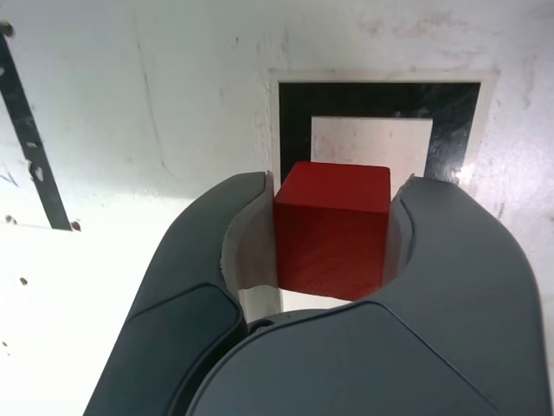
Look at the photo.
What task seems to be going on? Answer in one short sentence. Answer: The gripper seems to be picking up or placing a red block near a black square outline.
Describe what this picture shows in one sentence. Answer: A dark grey gripper holds a red block between its two fingers above a scuffed white surface with a black square outline and a black strip on it.
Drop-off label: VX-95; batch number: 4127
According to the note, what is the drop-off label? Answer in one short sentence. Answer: The drop-off label is VX-95.
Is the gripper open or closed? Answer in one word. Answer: Closed
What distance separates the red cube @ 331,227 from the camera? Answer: 109 mm.
